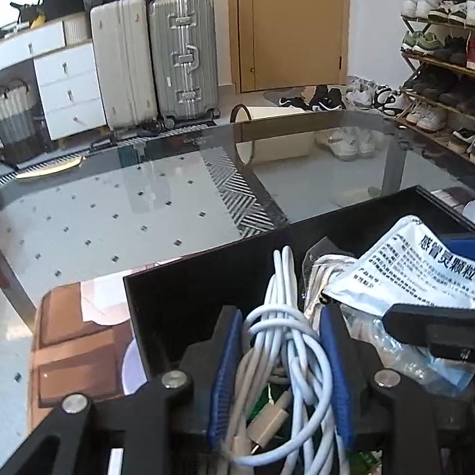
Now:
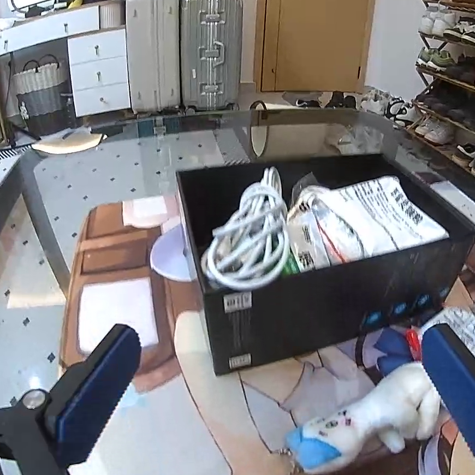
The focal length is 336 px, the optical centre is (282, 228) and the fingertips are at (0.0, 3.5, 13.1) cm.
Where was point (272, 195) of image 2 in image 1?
[295, 324]
